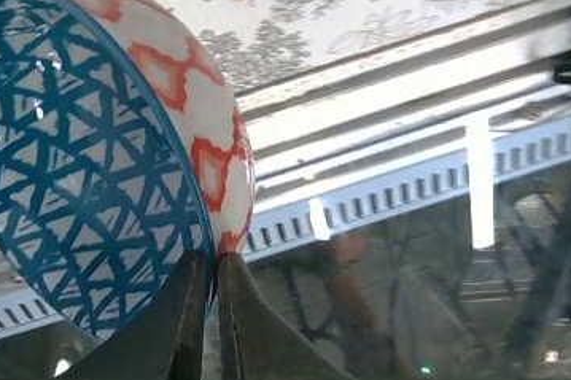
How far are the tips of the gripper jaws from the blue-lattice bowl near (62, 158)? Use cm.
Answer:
7.5
